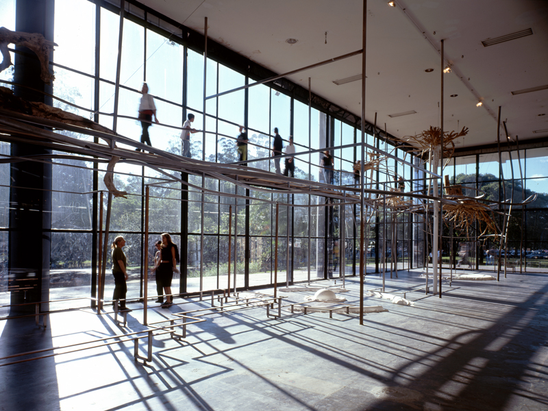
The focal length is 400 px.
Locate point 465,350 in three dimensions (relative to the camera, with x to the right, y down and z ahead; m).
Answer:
(2.69, 2.04, 5.61)

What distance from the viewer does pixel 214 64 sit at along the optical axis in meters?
10.6

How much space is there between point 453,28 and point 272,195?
6512mm

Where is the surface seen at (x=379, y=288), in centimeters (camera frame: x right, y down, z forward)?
(317, 249, 1195)

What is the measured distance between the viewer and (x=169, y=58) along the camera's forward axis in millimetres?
9539

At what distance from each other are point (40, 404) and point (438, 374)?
413cm

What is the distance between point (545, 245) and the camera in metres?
19.4

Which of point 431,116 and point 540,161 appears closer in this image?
point 431,116

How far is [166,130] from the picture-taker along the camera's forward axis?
9.49 metres

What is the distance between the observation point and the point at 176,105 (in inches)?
379

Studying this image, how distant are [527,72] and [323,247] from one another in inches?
330

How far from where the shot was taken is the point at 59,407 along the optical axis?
356cm

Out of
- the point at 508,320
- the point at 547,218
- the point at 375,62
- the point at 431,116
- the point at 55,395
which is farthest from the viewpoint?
the point at 547,218

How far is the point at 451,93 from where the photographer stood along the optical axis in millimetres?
13414

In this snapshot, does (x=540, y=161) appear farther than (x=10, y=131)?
Yes

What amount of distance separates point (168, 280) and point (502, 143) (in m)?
19.3

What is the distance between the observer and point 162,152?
17.0 feet

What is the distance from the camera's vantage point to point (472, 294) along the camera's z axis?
36.9ft

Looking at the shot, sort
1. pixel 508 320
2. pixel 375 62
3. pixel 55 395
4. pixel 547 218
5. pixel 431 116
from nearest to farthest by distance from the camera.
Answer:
pixel 55 395, pixel 508 320, pixel 375 62, pixel 431 116, pixel 547 218

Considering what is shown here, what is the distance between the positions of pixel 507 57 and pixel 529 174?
38.2 ft

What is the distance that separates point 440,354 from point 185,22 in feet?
28.7

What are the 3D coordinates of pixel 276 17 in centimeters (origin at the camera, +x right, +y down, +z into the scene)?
(5, -425, 902)

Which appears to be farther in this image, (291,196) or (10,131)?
(291,196)
